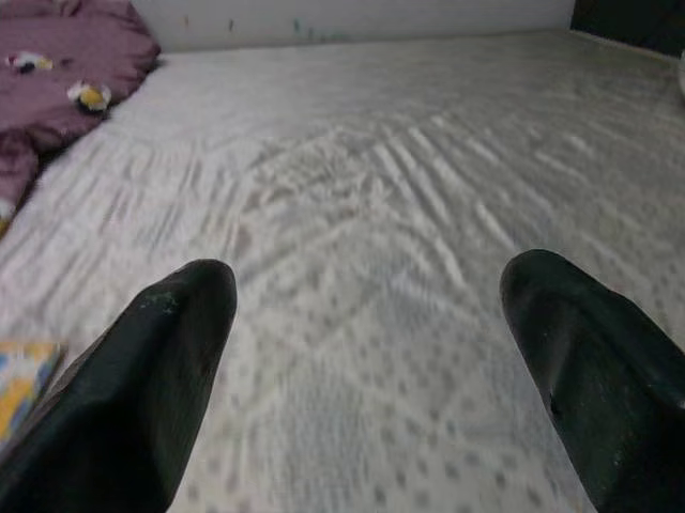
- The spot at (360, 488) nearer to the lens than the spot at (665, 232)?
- yes
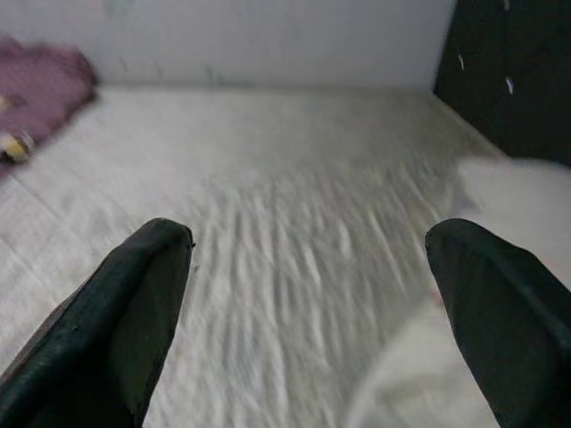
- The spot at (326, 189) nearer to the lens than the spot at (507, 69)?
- yes
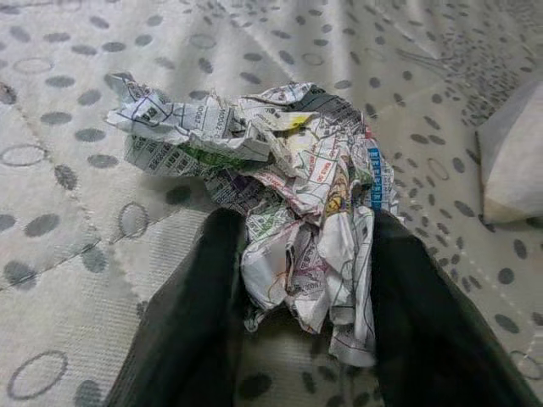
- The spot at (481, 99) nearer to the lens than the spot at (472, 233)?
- no
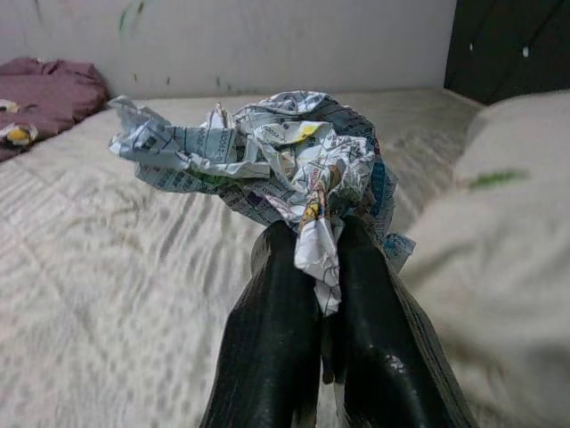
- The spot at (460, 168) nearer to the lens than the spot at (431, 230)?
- no
